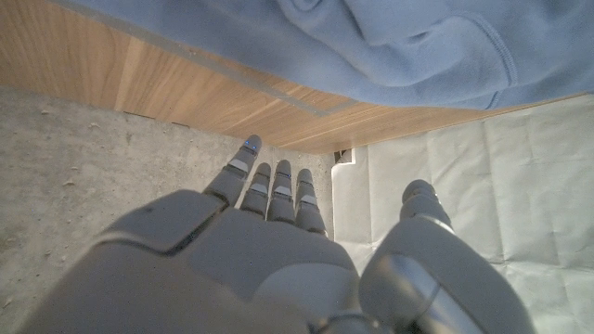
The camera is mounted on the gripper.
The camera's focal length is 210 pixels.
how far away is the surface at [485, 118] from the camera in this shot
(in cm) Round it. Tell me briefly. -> The surface at [485, 118] appears at a camera distance of 40 cm.
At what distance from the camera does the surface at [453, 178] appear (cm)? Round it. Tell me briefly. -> The surface at [453, 178] appears at a camera distance of 44 cm.
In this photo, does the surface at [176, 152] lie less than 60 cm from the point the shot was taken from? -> Yes.
